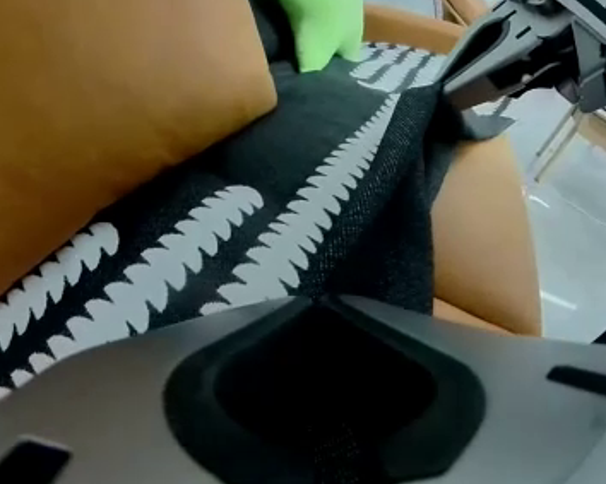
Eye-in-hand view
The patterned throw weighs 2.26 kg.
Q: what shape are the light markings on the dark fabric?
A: They're long strips with jagged, scalloped edges, a bit like feathers or fern leaves.
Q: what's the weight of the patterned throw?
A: 2.26 kg
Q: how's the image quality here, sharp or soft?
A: A bit soft and blurry
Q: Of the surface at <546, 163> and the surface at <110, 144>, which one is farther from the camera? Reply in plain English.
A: The surface at <546, 163>, I'd say.
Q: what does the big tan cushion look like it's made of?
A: Leather or faux leather
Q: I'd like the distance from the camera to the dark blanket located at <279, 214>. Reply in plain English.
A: Somewhere near 0.232 m.
